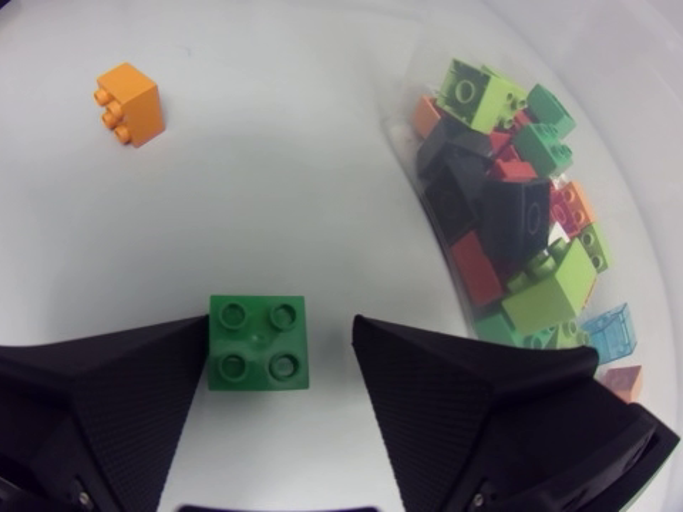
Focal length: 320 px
* **farther from viewpoint pixel (182,93) vs pixel (481,302):** Pixel (182,93)
* **the green two-by-two plastic duplo brick at (258,342) camera depth:** 98 mm
* **pixel (47,162) range from camera:** 110 mm
